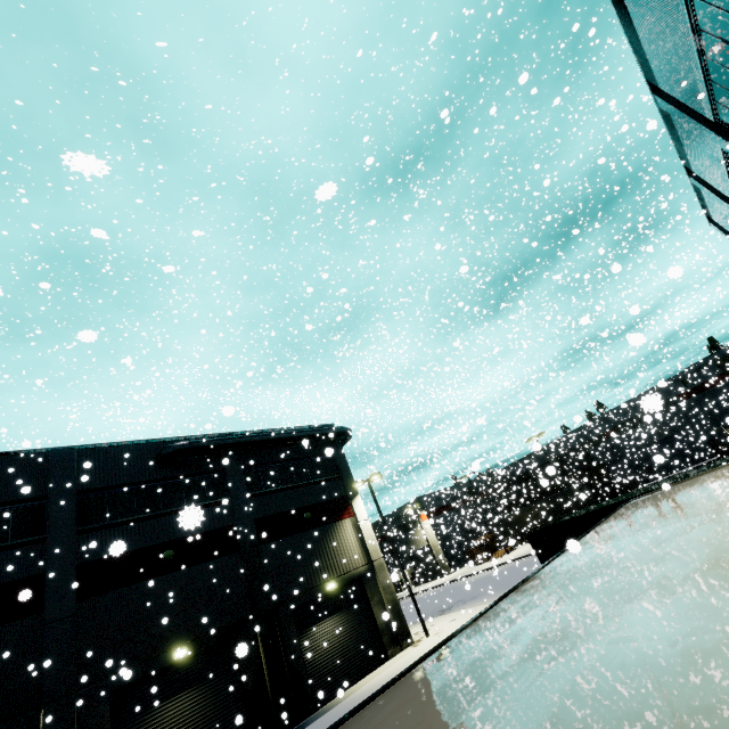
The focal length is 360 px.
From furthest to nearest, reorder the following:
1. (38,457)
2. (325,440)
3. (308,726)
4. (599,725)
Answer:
(325,440) > (38,457) > (308,726) > (599,725)

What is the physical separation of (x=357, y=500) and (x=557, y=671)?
82.9 feet

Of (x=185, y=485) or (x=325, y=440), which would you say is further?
(x=325, y=440)

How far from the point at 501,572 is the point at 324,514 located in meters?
21.7

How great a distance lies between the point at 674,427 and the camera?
5028 cm

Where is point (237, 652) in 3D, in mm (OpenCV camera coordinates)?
(-1754, 3973, 5035)

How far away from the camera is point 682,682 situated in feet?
4.36

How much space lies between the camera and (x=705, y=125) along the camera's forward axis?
12.4 meters

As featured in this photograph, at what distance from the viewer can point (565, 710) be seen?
148cm

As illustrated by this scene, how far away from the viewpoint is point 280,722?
53.6 ft

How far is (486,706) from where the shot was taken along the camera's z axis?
70.1 inches

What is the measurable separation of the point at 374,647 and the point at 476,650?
2326 cm

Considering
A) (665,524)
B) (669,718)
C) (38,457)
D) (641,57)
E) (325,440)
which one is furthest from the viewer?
(325,440)

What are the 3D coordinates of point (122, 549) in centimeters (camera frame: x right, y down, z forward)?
(-228, 174, 343)

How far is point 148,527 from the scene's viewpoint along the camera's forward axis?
59.4ft

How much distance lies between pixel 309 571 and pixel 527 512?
3905 centimetres

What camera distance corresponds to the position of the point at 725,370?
46.8 meters

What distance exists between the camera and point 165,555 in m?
17.7

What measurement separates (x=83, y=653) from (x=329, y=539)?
40.7 ft

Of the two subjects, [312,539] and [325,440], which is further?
[325,440]

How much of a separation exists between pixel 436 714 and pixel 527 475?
5934cm

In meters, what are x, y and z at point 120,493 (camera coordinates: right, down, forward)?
(-12.33, 6.52, 18.39)

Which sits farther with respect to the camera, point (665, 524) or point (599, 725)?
point (665, 524)
